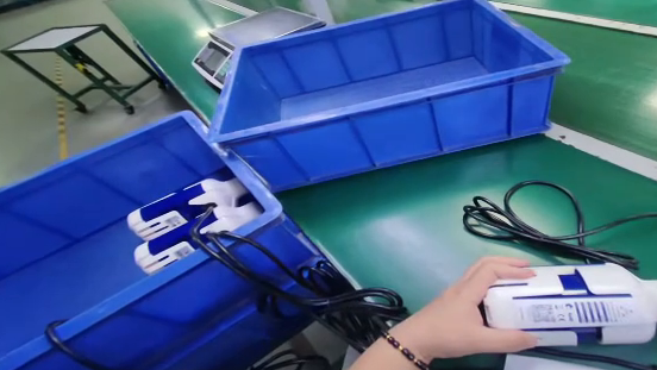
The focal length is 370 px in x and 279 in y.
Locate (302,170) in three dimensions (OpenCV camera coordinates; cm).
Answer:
(-3.6, -3.4, 59.0)

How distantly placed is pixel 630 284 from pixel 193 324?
0.481 m

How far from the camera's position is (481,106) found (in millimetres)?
472

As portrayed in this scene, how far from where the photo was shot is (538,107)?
1.577 ft

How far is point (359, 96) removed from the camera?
784 mm

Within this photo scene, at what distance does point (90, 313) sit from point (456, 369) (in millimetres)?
345

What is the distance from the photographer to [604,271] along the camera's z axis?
33.1 centimetres

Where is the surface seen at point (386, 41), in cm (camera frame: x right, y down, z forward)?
(11.2, -37.5, 67.9)

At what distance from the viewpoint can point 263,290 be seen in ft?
1.447

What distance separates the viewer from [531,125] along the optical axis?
1.691 feet

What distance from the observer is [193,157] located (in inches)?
28.48

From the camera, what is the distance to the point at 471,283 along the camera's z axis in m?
0.357

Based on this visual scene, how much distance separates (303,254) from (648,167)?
503mm

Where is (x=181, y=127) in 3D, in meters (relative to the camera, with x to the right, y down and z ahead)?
(-0.239, -0.133, 0.669)

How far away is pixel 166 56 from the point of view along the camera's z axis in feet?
4.096
